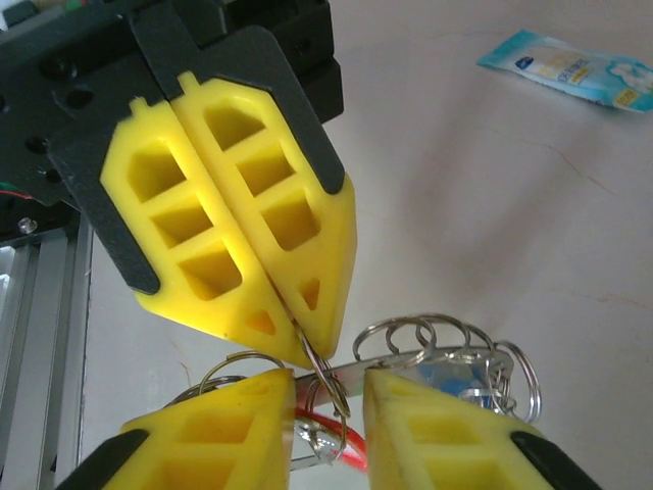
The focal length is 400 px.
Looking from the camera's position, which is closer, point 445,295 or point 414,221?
point 445,295

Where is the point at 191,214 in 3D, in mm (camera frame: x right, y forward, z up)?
(-28, 85, 6)

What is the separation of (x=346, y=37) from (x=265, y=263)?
0.50 m

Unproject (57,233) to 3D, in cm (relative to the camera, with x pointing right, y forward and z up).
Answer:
(-22.1, 32.9, 1.0)

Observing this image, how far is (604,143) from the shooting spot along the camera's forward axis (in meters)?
0.36

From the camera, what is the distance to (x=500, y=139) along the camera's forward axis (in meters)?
0.37

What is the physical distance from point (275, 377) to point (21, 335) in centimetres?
28.6

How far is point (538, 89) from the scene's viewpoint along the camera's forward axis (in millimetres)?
415

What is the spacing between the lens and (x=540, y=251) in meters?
0.30

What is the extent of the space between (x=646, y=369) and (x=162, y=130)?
298mm

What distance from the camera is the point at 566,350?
25.3cm

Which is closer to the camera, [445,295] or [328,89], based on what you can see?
[328,89]

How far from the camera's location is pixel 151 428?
0.211ft

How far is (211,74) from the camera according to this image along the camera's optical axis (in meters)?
0.08

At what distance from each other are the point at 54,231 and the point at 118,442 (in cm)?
33.0

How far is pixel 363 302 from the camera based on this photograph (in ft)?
0.93

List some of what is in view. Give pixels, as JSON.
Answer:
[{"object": "key", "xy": [398, 370]}]

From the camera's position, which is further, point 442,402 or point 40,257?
point 40,257
